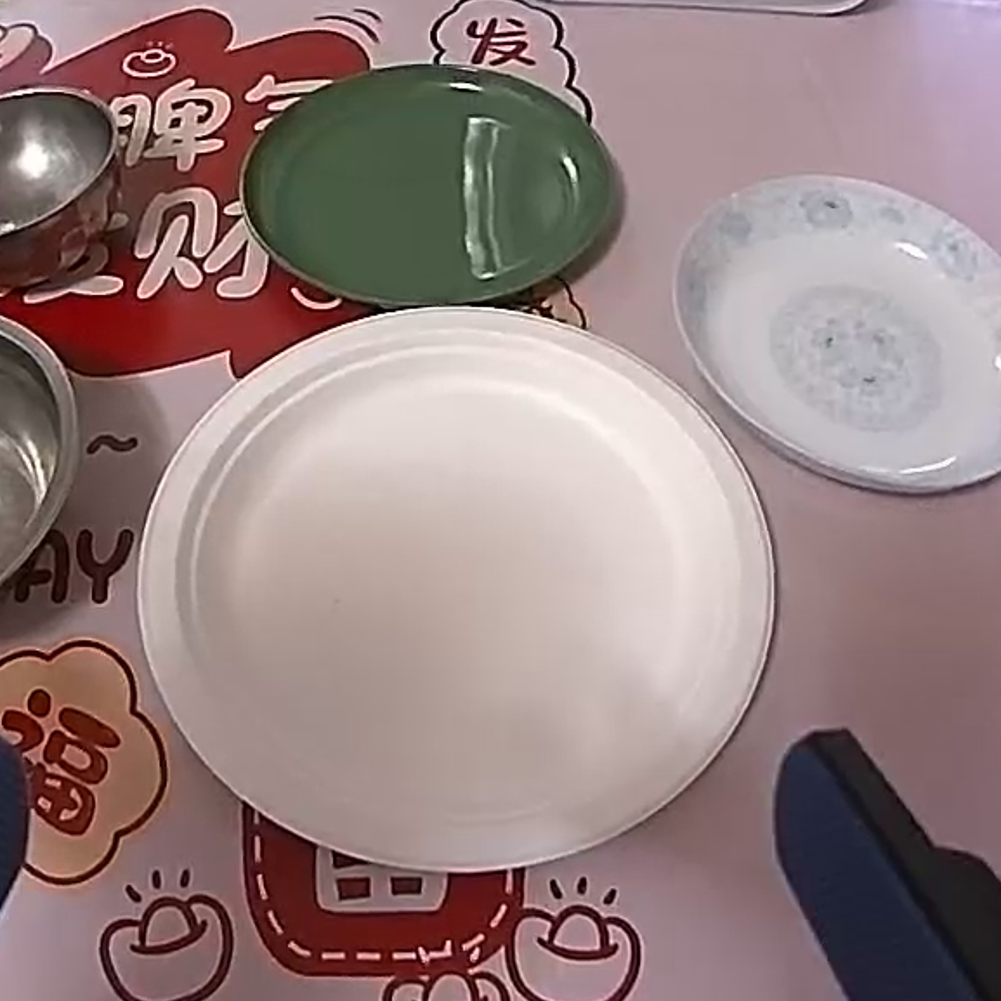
Q: Which one could be packed into the other's tight-fitting case, the white plate seen at [450, 573] or the smaller steel bowl seen at [7, 189]?
A: The smaller steel bowl.
Q: Which of the smaller steel bowl seen at [7, 189] or the white plate seen at [450, 573] would be the wrong answer to 'which is bigger in real life?'
A: The smaller steel bowl.
